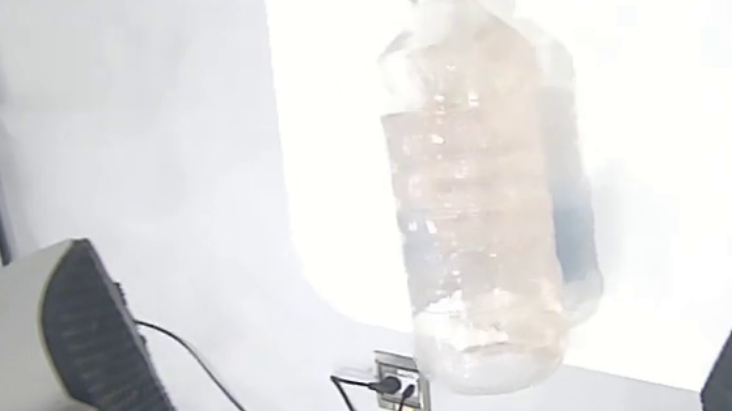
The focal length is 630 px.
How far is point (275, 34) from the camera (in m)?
0.318
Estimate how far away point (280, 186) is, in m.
1.146
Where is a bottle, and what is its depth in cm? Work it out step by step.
Pixel: (464, 81)
Edge pixels: (392, 166), (544, 149)
Size in the image = √((544 − 392)² + (166 − 149)²) = 153 px
Physical size ≈ 6.1 cm
Distance = focal length × physical size / size in the image = 630 × 6.1 / 153 = 25.1 cm
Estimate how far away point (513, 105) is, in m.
0.245
